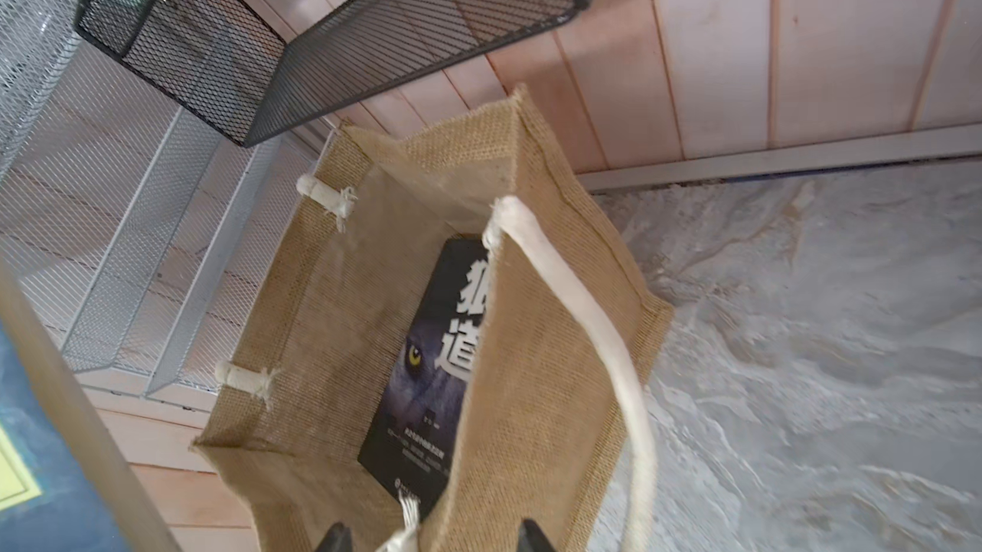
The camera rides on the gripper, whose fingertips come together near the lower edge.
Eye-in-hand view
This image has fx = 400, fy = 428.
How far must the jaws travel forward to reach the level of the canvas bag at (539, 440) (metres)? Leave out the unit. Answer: 0.123
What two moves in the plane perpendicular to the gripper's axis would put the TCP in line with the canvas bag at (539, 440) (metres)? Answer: right: 0.060; down: 0.081
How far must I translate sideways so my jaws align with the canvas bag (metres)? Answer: right: 0.060
